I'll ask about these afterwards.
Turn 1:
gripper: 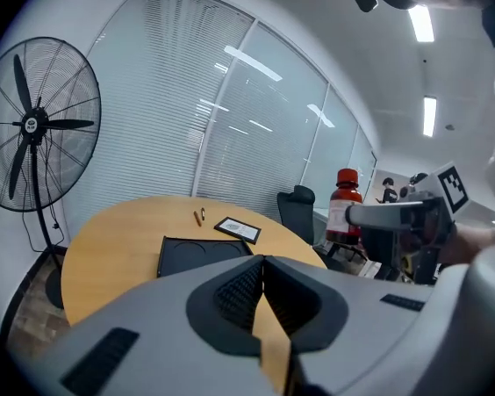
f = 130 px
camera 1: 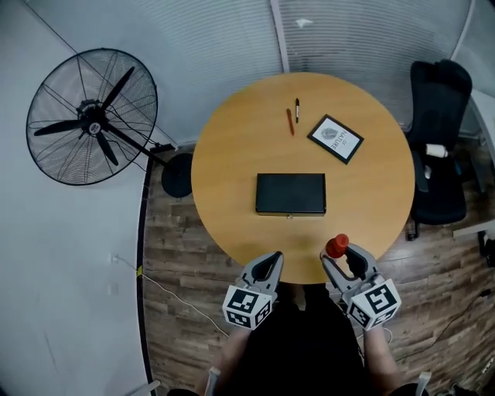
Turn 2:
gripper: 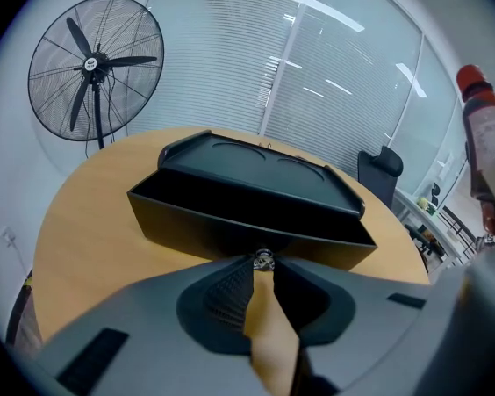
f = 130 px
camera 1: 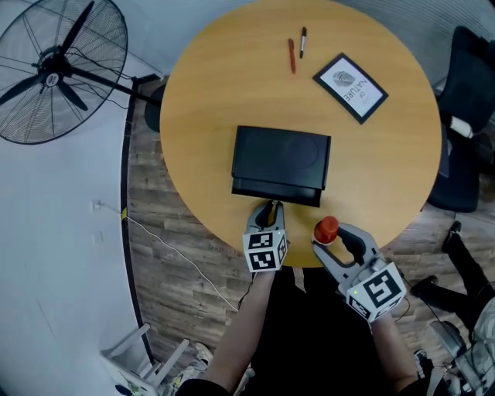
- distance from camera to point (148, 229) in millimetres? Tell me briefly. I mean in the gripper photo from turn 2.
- 123 mm, roughly.
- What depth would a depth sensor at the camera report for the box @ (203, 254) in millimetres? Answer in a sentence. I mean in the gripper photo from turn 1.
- I'd estimate 329 mm.
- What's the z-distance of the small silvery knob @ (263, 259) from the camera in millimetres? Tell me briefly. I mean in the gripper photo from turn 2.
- Somewhere near 103 mm.
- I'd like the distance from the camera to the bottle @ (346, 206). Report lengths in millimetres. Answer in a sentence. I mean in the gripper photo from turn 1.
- Its depth is about 138 mm.
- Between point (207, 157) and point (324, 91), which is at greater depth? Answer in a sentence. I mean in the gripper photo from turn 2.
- Point (324, 91) is further.
